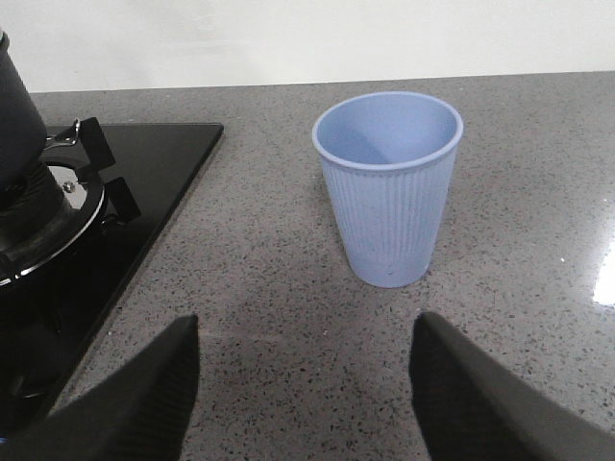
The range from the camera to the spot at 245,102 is fifty-five centimetres.
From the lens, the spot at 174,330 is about ten centimetres away.
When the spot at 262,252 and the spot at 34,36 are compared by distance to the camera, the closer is the spot at 262,252.
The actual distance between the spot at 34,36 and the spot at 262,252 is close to forty-five centimetres.
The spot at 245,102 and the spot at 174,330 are forty-eight centimetres apart.
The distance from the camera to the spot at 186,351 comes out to ten centimetres.
